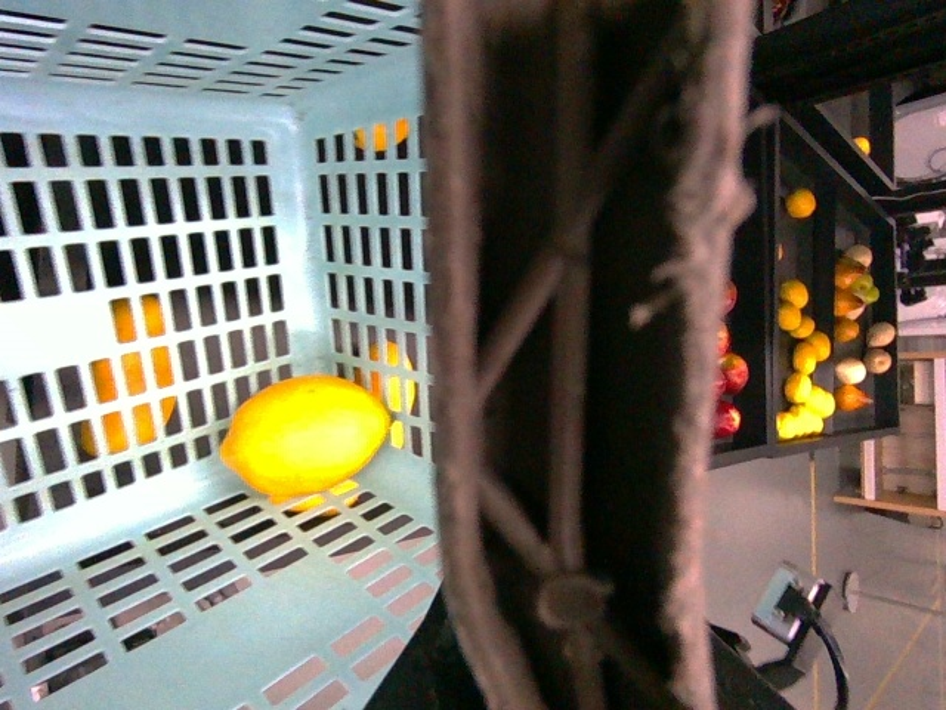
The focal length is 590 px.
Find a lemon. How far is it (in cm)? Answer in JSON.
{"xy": [306, 432], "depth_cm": 30.5}
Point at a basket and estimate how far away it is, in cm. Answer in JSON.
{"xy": [188, 166], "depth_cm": 28.7}
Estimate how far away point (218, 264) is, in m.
0.31
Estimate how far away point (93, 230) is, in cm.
26.1
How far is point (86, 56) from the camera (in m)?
0.21
